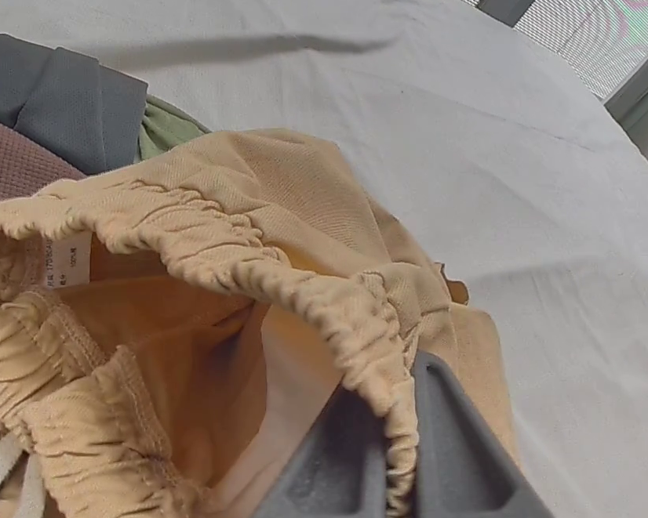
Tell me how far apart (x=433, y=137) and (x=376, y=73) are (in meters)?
0.117

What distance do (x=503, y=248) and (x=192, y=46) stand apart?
36.8cm

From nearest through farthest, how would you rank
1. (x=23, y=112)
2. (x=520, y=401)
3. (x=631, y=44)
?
(x=23, y=112)
(x=520, y=401)
(x=631, y=44)

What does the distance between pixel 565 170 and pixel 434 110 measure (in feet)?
0.954

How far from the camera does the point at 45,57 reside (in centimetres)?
20.6

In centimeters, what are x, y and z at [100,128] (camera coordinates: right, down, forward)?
(-12.6, -6.5, 20.7)

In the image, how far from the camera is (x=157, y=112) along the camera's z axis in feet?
0.823

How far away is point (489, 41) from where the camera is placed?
87.1 cm

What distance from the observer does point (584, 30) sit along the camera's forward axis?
4.164 feet

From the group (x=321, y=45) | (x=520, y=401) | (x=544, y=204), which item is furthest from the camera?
(x=544, y=204)

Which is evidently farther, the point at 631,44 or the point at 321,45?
the point at 631,44

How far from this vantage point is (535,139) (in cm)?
62.1

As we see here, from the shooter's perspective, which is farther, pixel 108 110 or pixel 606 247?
pixel 606 247

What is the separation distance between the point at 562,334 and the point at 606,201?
15.97 inches

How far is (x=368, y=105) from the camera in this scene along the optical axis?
16.84 inches

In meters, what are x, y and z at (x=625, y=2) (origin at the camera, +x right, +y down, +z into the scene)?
(1.243, -0.998, 1.151)

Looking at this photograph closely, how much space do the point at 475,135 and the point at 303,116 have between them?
0.896 ft

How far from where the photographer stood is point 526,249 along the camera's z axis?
418mm

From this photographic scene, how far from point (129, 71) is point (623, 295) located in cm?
61.6

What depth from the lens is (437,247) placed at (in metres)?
0.356

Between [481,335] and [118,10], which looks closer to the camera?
[481,335]

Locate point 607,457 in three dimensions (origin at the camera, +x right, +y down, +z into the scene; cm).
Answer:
(24.4, 19.8, 31.3)

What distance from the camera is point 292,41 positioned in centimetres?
42.3
